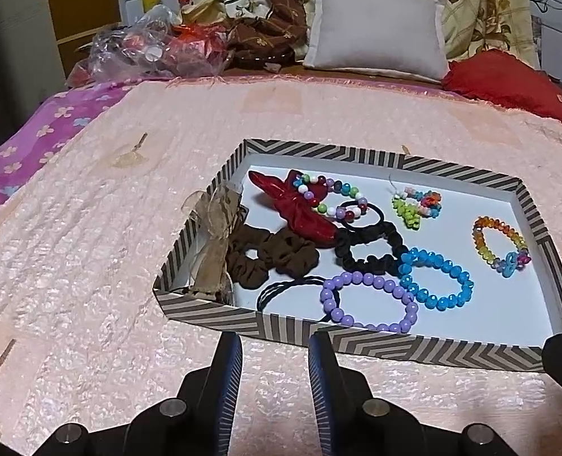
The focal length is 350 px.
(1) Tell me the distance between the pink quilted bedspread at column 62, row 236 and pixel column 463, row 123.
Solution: 61.8 centimetres
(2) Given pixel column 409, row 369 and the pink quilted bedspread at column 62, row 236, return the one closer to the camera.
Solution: Pixel column 409, row 369
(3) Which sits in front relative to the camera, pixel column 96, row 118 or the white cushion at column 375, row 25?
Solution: Pixel column 96, row 118
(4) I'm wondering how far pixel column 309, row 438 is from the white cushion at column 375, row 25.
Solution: 98.6 centimetres
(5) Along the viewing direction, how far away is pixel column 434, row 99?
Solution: 59.5 centimetres
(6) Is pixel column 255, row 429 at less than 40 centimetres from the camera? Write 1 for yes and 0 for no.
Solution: 1
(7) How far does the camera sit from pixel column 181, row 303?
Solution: 22.8 centimetres
